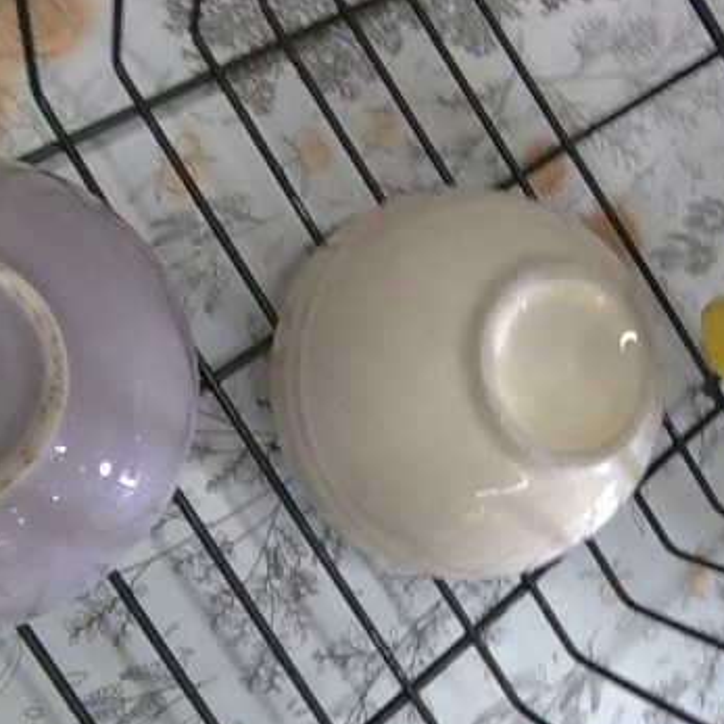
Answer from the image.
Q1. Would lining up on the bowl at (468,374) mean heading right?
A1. Yes.

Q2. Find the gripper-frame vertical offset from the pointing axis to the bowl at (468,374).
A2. You'd move 0.023 metres down.

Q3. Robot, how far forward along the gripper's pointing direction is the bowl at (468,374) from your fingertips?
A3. 0.094 metres from the fingertips.

